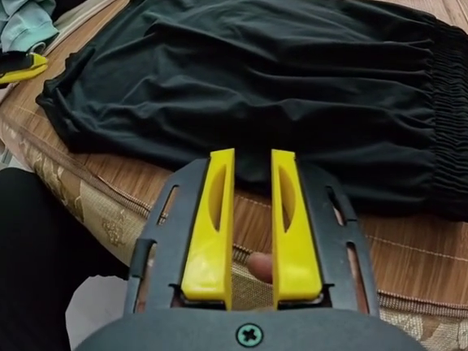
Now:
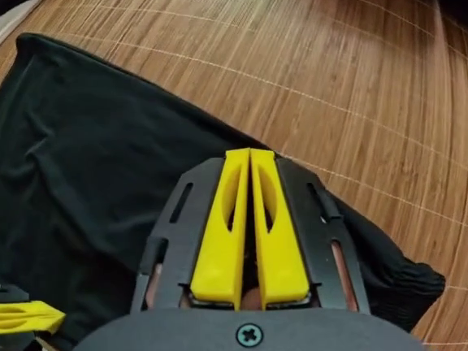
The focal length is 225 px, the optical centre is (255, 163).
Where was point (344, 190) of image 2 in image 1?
hidden
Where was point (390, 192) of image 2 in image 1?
hidden
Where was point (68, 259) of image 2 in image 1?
[175, 75]
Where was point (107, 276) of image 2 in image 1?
[215, 71]
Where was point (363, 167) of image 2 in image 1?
hidden
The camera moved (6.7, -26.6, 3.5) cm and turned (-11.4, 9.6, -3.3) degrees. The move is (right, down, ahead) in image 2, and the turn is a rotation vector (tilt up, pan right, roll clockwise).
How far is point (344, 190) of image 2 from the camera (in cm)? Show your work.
Same point in image 1: hidden, so can't triangulate
Estimated depth ≈ 20.4 cm
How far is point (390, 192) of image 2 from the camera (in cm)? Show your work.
Same point in image 1: hidden, so can't triangulate
Estimated depth ≈ 20.4 cm
